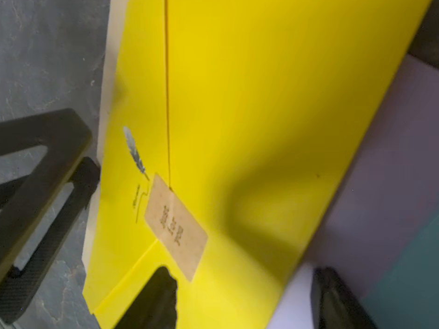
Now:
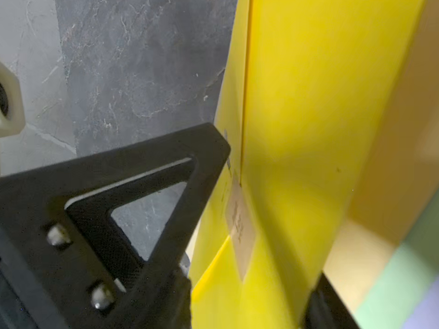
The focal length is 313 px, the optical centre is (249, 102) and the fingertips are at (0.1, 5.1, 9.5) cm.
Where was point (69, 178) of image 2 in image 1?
out of view
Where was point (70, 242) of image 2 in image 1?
out of view
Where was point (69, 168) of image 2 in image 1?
out of view
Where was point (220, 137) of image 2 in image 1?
[79, 121]
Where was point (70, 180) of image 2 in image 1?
out of view
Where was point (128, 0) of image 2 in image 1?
out of view
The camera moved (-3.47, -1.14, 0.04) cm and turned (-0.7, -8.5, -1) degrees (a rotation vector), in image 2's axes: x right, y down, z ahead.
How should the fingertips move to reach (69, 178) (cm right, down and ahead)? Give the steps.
In image 1: out of view, so can't triangulate
Depth by eye: about 10.3 cm
Right of the camera: about -5.9 cm
Down from the camera: about 2.3 cm
From the fingertips = (right, down, depth) - fingertips = (-5.9, 2.3, 10.3) - (0.1, 5.1, 9.5) = (-6.0, -2.8, 0.8) cm
Would the fingertips close on that exact spot? no
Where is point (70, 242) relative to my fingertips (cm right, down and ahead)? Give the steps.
In image 1: out of view, so can't triangulate
Depth by eye: about 9.5 cm
Right of the camera: about -5.4 cm
Down from the camera: about 4.0 cm
From the fingertips = (right, down, depth) - fingertips = (-5.4, 4.0, 9.5) - (0.1, 5.1, 9.5) = (-5.5, -1.1, 0.0) cm
Would the fingertips close on that exact spot? no
